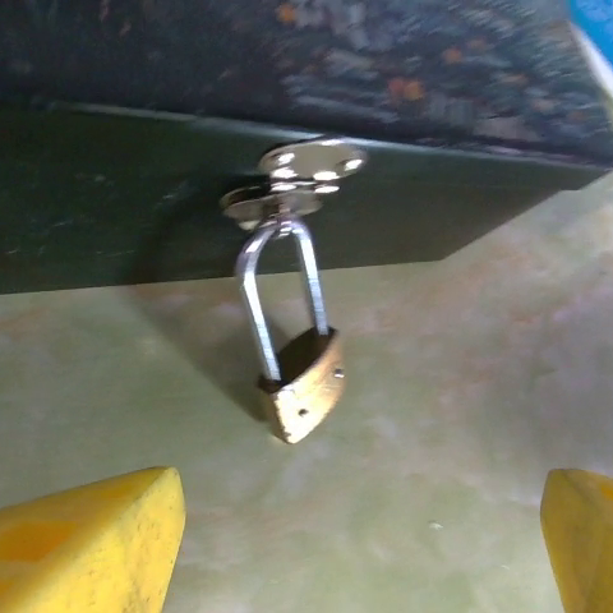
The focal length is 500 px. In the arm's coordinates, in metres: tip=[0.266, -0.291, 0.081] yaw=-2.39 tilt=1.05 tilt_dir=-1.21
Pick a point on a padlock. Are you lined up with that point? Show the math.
Padlock: at (300, 383)
Going straight down, the gripper lands at: (233, 484)
Gap right in the image ~ 0.007 m
Gap up in the image ~ 0.026 m
Image right, in the arm's axes = (cos(yaw), sin(yaw)) = (cos(-2.39), sin(-2.39)) = (-0.731, -0.683)
Image up, in the arm's axes = (-sin(yaw), cos(yaw)) = (0.683, -0.731)
Move = gap right * image right + gap up * image up = 0.007 * (-0.731, -0.683) + 0.026 * (0.683, -0.731) = (0.013, -0.024) m
Target = tip + move = (0.266, -0.291) + (0.013, -0.024) = (0.279, -0.315) m
Distance to move = sqrt(0.013**2 + (-0.024)**2) = 0.027 m
Lined up (within 0.02 m)? 0.027 >= 0.02, so no
